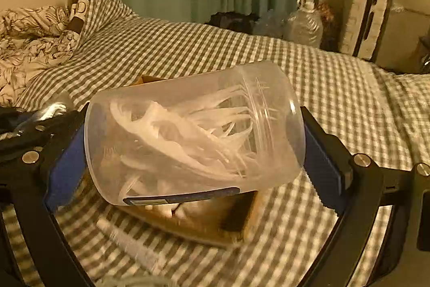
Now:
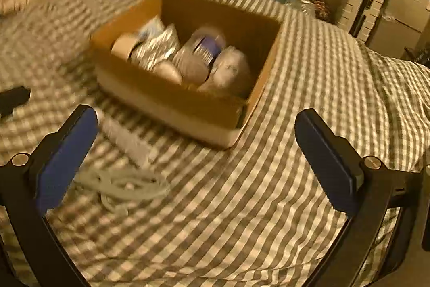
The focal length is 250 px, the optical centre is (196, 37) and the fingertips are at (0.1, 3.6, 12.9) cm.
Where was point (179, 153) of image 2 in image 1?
[187, 256]
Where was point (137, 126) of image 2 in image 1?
[142, 232]
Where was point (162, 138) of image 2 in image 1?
[168, 242]
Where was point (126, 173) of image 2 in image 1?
[140, 280]
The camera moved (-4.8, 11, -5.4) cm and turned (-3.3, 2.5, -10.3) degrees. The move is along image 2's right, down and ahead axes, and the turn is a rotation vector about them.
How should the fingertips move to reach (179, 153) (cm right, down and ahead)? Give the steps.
Match in image 1: (187, 256)
Lens distortion: too large to triangulate
Depth ≈ 29.3 cm
Right of the camera ≈ -2.2 cm
Down from the camera ≈ 14.9 cm
From the fingertips = (right, down, depth) − fingertips = (-2.2, 14.9, 29.3) − (0.1, 3.6, 12.9) = (-2.3, 11.3, 16.4) cm
Between the fingers? no
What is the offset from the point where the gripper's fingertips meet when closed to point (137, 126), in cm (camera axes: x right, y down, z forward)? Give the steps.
Match in image 1: (142, 232)
Lens distortion: too large to triangulate
Depth ≈ 32.4 cm
Right of the camera ≈ -8.2 cm
Down from the camera ≈ 12.3 cm
From the fingertips = (right, down, depth) − fingertips = (-8.2, 12.3, 32.4) − (0.1, 3.6, 12.9) = (-8.3, 8.7, 19.5) cm
Between the fingers? no
